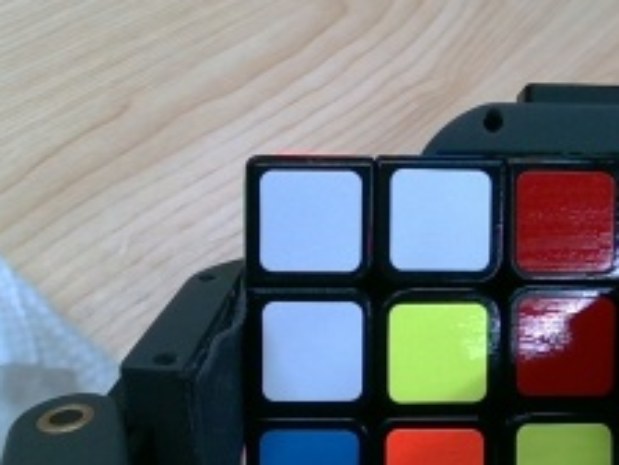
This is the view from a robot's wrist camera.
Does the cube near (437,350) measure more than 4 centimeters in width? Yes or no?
No.

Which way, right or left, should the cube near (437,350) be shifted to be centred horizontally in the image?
left

